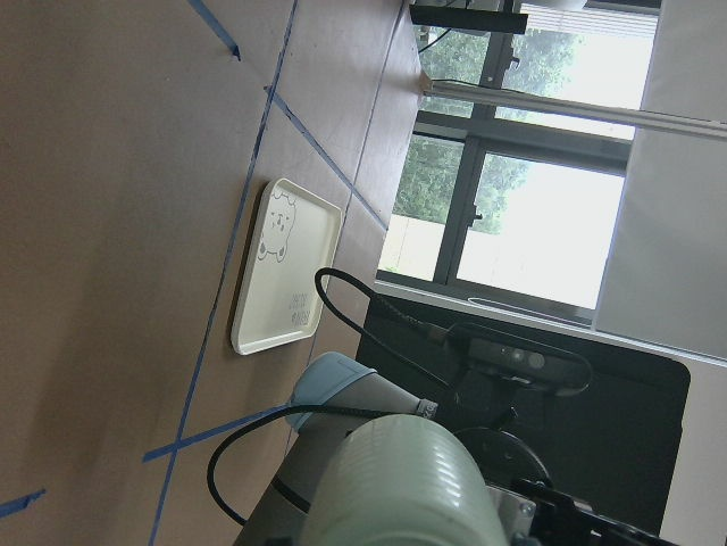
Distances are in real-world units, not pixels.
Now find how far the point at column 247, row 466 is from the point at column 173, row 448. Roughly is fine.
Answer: ~9 in
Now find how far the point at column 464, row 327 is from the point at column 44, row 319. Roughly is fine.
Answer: ~11 in
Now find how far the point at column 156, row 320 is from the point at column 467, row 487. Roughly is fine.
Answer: ~13 in
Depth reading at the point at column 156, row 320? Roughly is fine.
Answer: ~19 in
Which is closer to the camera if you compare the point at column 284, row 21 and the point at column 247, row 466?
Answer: the point at column 284, row 21
